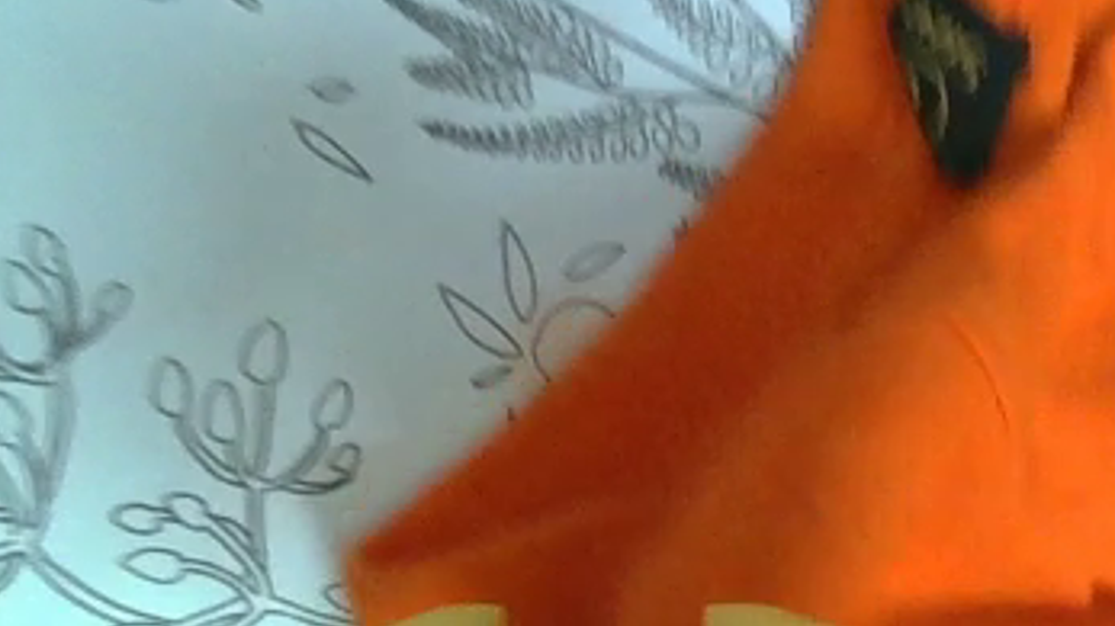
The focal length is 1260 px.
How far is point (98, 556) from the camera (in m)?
0.121
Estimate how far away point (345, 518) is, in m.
0.127
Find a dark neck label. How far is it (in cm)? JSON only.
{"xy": [952, 65], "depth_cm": 12.7}
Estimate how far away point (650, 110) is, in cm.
13.4
